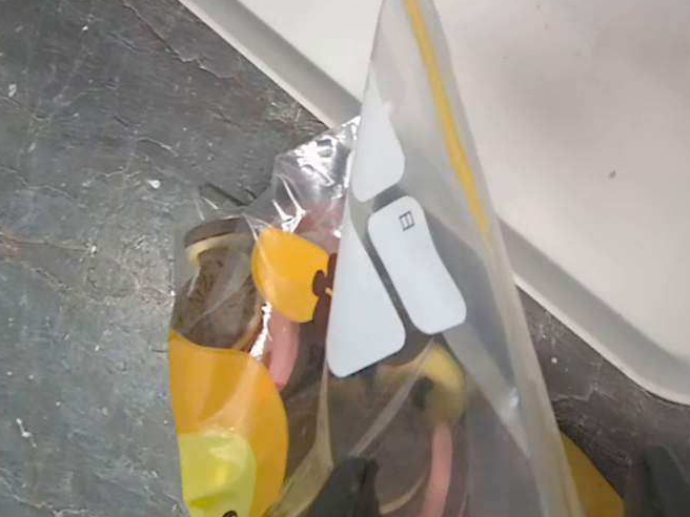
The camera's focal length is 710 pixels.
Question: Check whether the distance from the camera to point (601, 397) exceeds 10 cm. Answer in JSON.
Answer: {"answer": true}

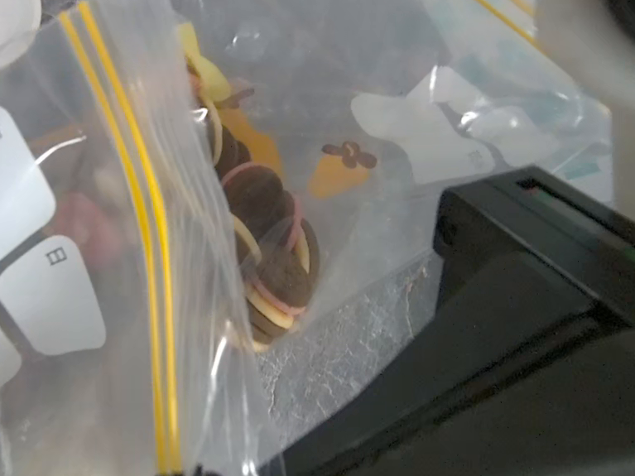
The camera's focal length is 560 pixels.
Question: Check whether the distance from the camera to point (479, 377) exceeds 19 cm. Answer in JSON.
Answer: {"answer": false}

